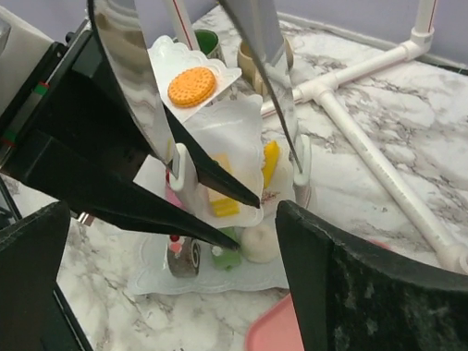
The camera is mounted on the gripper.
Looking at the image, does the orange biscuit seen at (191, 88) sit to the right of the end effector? yes
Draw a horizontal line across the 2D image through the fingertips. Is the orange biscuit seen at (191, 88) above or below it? above
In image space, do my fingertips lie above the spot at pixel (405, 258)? yes
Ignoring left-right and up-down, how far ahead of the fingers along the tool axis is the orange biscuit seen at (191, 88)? roughly 19.7 cm
